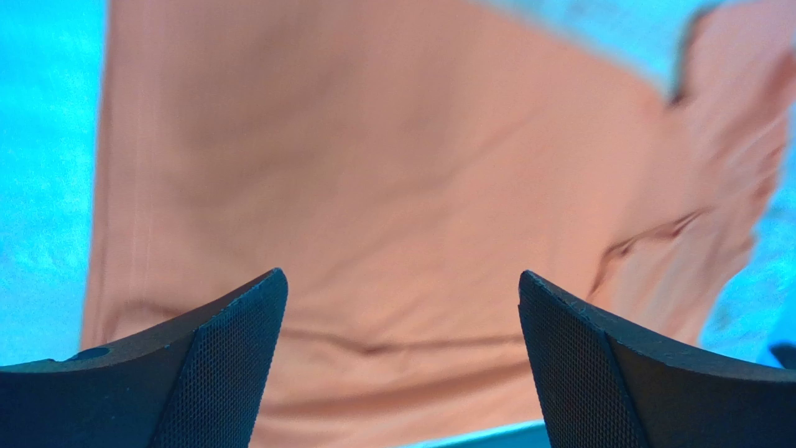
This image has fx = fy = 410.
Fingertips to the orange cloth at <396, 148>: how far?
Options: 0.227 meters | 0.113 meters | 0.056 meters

0.113 meters

